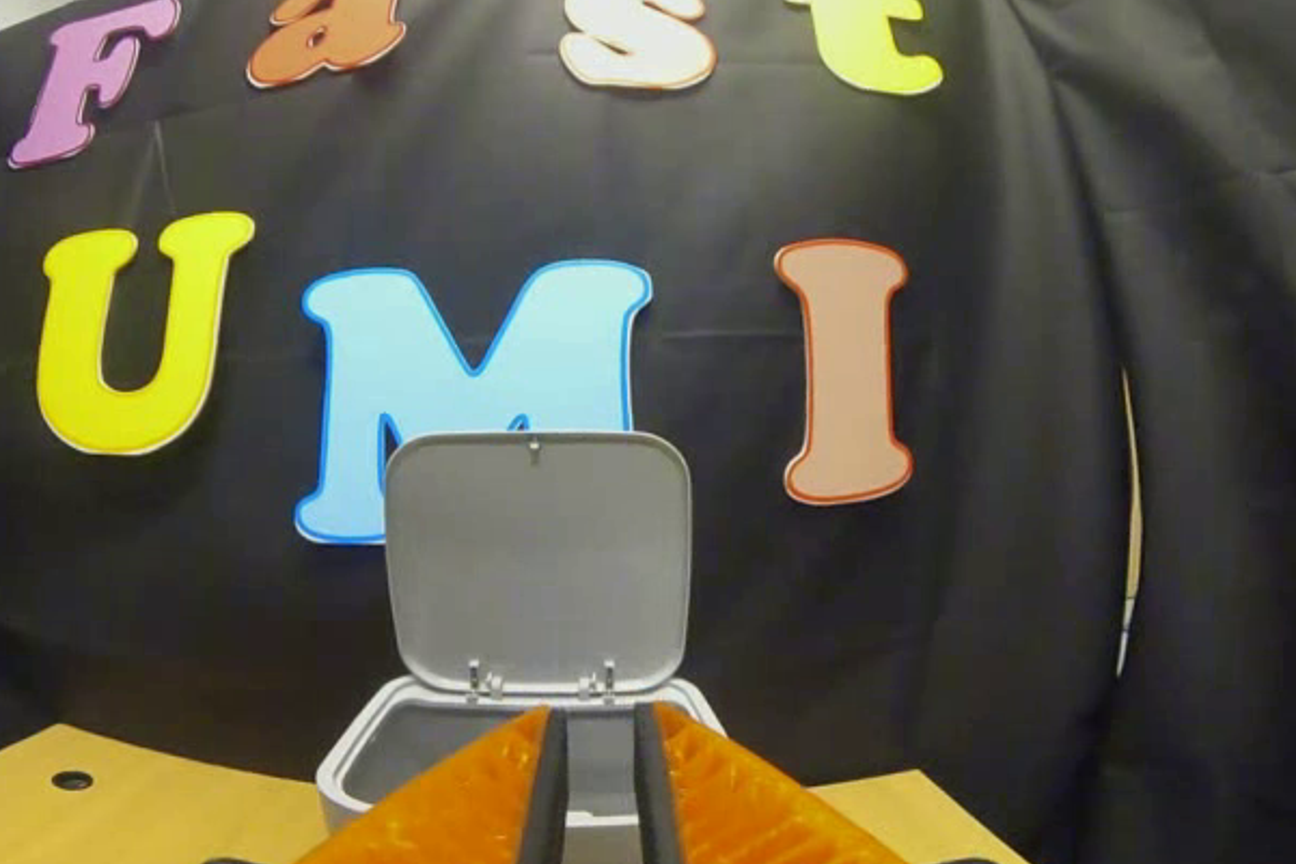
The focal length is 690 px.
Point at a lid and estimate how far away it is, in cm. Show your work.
Position in the image: (531, 518)
Opposite edges: (387, 563), (688, 563)
Span in pixels = 688 - 387 = 301 px
Physical span ≈ 19.0 cm
Distance from the camera = focal length · physical span / span in pixels = 690 · 19.0 / 301 = 43.6 cm
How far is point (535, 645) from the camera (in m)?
0.422
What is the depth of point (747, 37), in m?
0.705
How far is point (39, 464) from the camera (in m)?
0.608
